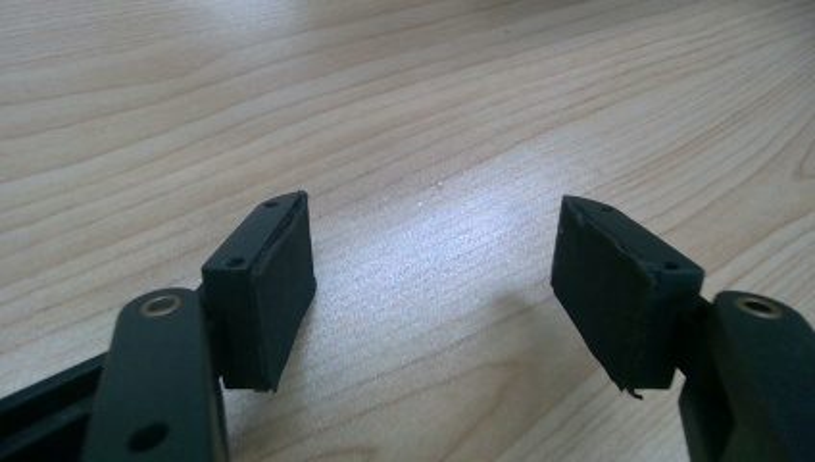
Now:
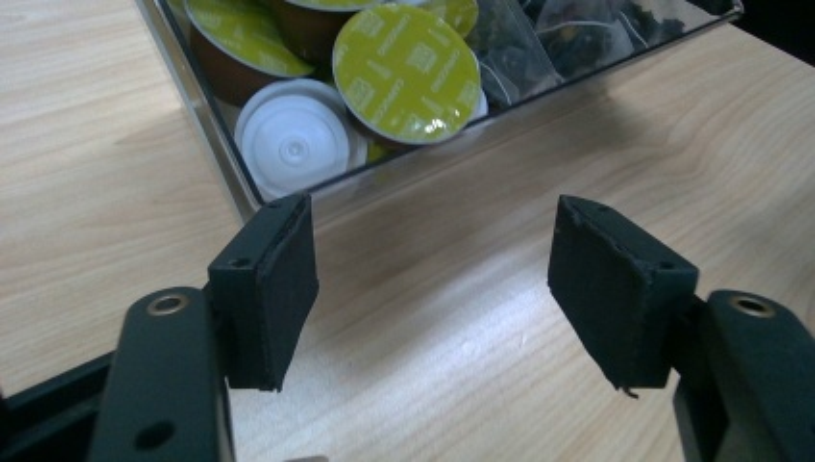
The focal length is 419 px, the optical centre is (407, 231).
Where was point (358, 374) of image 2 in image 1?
[514, 41]
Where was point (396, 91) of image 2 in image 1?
out of view
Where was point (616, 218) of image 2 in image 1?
on the gripper
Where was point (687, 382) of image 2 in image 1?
on the gripper
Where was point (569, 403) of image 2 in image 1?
[720, 94]
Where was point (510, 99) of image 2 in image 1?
out of view
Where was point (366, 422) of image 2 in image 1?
[529, 75]
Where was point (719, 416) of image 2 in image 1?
on the gripper
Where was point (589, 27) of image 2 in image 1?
out of view
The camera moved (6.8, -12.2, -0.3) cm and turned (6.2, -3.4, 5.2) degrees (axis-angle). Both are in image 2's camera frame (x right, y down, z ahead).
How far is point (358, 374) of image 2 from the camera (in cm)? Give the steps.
Same point in image 1: (514, 41)
Lens distortion: small
Without the rotation = (514, 41) rotated by (-6.2, 3.4, -5.2) degrees = (520, 81)
Shift in y = 81 - 374 = -293 px
Pixels from centre = 81 - 231 = -150 px
Depth = (focal length × move down - pixels from centre × move ahead) / shift = (419 × (-12.2) - (-150) × (-0.3)) / (-293) = (-5111.8 - 45) / (-293) = -5156.8 / (-293) = 17.6 cm
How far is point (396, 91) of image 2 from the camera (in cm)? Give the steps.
Same point in image 1: out of view, so can't triangulate
Estimated depth ≈ 14.1 cm
